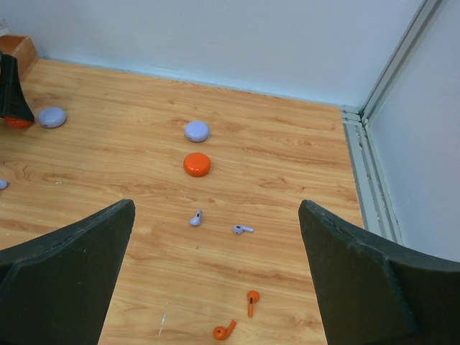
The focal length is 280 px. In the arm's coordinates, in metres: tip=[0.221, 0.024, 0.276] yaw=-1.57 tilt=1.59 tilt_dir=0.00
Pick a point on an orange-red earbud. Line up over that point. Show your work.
Orange-red earbud: pixel (221, 333)
Spot straight below the gripper: (200, 326)
Error right in the picture ≈ 0.026 m
Error up in the picture ≈ -0.009 m
Picture right, in the arm's axes = (cos(yaw), sin(yaw)) = (cos(-1.57), sin(-1.57)) = (0.001, -1.000)
Picture up, in the arm's axes = (-sin(yaw), cos(yaw)) = (1.000, 0.001)
Move = error right · picture right + error up · picture up = 0.026 · (0.001, -1.000) + (-0.009) · (1.000, 0.001) = (-0.009, -0.026) m
Goal = tip + move = (0.221, 0.024) + (-0.009, -0.026) = (0.212, -0.002) m
Distance to move = √((-0.009)² + (-0.026)²) = 0.028 m
Lined up already (within 0.02 m)? 0.028 ≥ 0.02, so no
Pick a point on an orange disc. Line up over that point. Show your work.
Orange disc: pixel (197, 163)
Spot straight below the gripper: (200, 326)
Error right in the picture ≈ -0.022 m
Error up in the picture ≈ 0.256 m
Picture right, in the arm's axes = (cos(yaw), sin(yaw)) = (cos(-1.57), sin(-1.57)) = (0.001, -1.000)
Picture up, in the arm's axes = (-sin(yaw), cos(yaw)) = (1.000, 0.001)
Move = error right · picture right + error up · picture up = -0.022 · (0.001, -1.000) + 0.256 · (1.000, 0.001) = (0.256, 0.022) m
Goal = tip + move = (0.221, 0.024) + (0.256, 0.022) = (0.477, 0.046) m
Distance to move = √(0.256² + 0.022²) = 0.257 m
Lined up already (within 0.02 m)? 0.257 ≥ 0.02, so no
